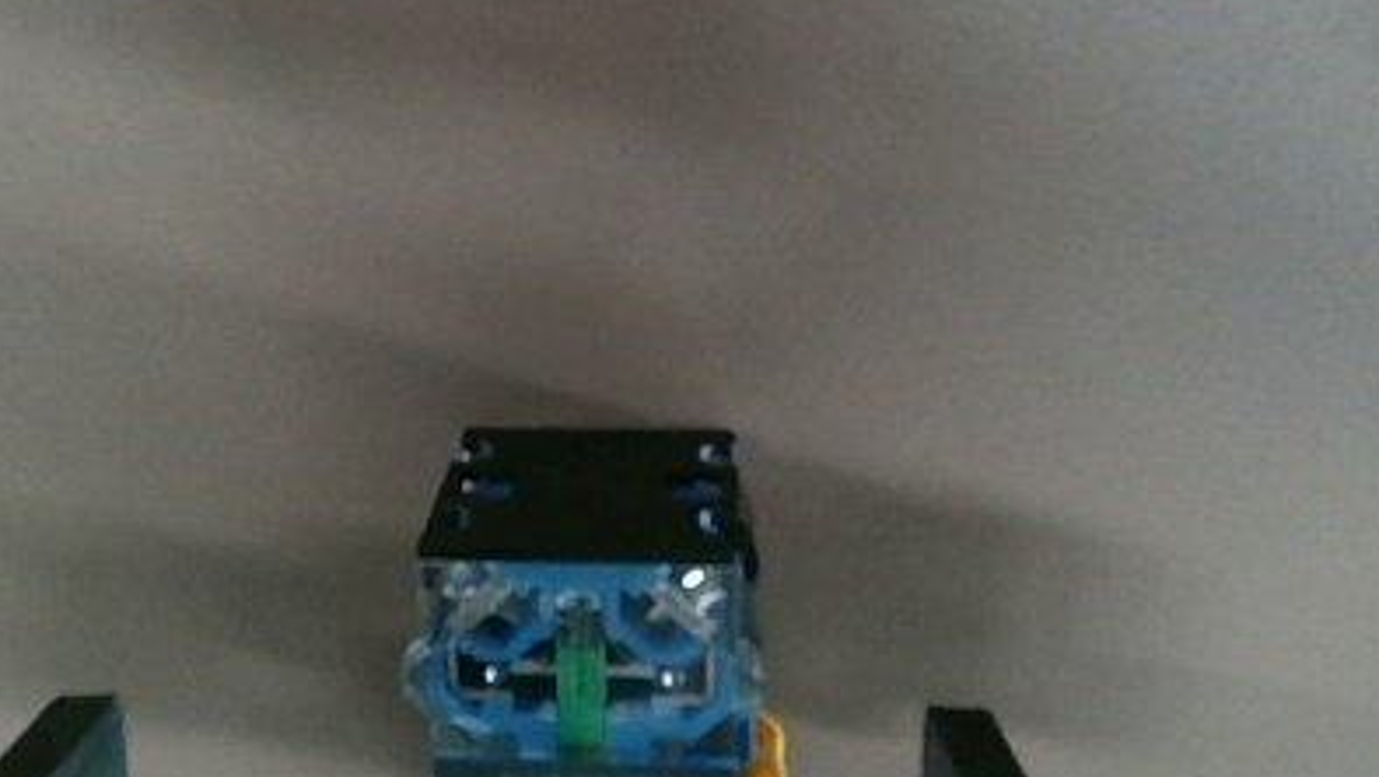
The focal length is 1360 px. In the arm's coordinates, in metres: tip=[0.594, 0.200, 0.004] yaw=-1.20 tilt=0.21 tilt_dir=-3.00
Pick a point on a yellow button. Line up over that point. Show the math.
Yellow button: at (582, 768)
Spot straight below the gripper: (535, 736)
Offset right in the image ≈ 0.008 m
Offset up in the image ≈ 0.011 m, ignoring height (the point only appears below the landing spot because of the viewpoint)
Image right, in the arm's axes = (cos(yaw), sin(yaw)) = (cos(-1.20), sin(-1.20)) = (0.362, -0.932)
Image up, in the arm's axes = (-sin(yaw), cos(yaw)) = (0.932, 0.362)
Move = offset right × image right + offset up × image up = 0.008 × (0.362, -0.932) + 0.011 × (0.932, 0.362) = (0.013, -0.003) m
Goal = tip + move = (0.594, 0.200) + (0.013, -0.003) = (0.607, 0.197) m
Length of the move = √(0.013² + (-0.003)²) = 0.013 m
Lined up to begin with (within 0.02 m)? 0.013 < 0.02, so yes
